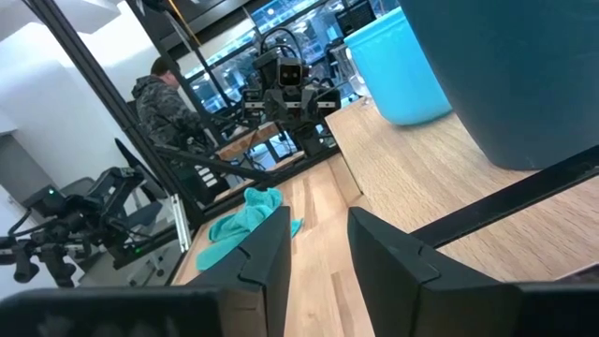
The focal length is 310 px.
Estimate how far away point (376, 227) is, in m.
0.088
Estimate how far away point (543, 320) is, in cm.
3.7
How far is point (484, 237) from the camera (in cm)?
12.4
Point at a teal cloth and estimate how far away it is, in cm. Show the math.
Pixel: (236, 225)
Edge pixels: (195, 264), (272, 188)
Size in pixels = √((272 − 195)² + (264 − 188)²) = 108 px
True size ≈ 22.0 cm
Distance from the camera = focal length × true size ÷ size in pixels = 310 × 22.0 ÷ 108 = 63.1 cm
